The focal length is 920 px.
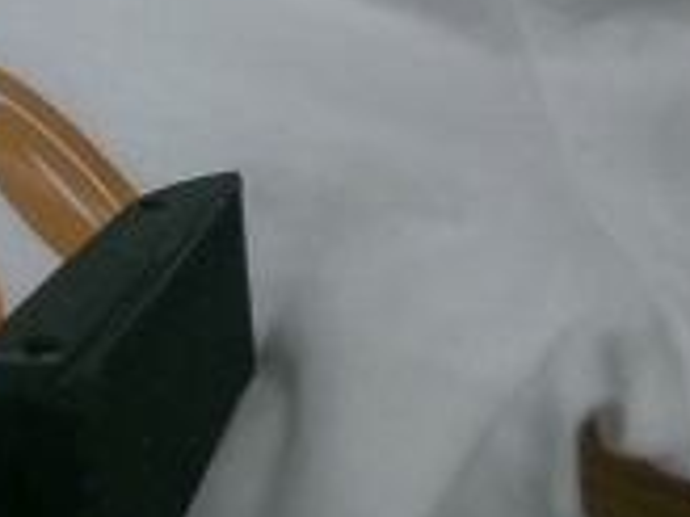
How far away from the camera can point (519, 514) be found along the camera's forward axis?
0.275ft

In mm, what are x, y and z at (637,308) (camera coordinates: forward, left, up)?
(88, -29, -5)

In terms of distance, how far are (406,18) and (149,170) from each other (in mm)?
34

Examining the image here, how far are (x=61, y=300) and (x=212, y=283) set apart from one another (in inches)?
0.56

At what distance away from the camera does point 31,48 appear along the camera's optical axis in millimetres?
116

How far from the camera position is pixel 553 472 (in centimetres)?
8.5

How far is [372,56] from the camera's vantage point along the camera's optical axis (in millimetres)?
105

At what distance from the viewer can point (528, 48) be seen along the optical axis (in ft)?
0.335

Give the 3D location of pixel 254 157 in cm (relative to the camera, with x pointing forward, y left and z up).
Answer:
(10.3, 1.0, 1.1)

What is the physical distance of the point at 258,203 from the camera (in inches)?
3.99

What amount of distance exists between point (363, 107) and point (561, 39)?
2.4 cm

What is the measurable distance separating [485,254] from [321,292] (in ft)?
0.057

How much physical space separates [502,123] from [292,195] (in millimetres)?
24

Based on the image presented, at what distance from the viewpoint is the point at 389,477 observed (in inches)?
3.37

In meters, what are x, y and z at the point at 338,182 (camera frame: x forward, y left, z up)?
(0.100, 0.000, 0.008)

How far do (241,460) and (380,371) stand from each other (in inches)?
0.61

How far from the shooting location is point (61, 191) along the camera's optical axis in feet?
0.350

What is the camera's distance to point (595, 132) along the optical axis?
0.098m
